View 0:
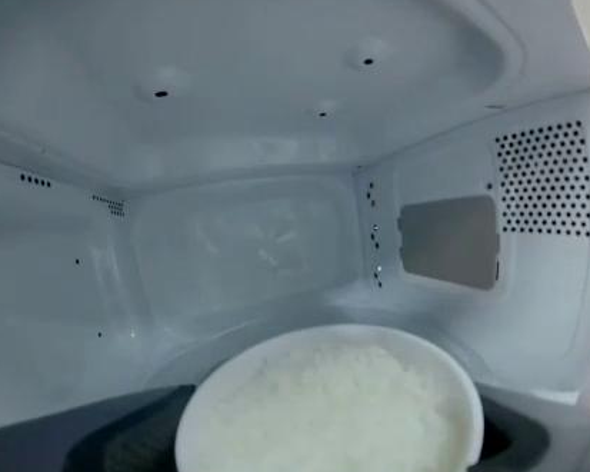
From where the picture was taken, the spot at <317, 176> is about 27 cm away.
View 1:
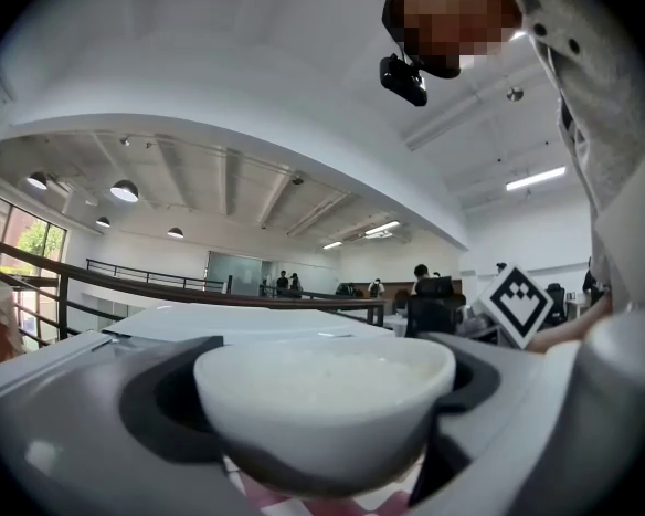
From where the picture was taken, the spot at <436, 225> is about 238 cm away.
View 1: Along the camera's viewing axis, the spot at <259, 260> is 528 cm out.
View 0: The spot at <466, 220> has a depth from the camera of 14 cm.
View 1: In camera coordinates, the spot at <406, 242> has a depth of 458 cm.
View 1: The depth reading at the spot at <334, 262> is 555 cm.
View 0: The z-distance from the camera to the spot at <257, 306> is 24 cm.
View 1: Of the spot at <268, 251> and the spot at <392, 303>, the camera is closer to the spot at <392, 303>.
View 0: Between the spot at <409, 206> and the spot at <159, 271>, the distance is 27 cm.
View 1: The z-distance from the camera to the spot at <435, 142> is 209 cm.
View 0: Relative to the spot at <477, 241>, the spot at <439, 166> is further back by 3 cm.
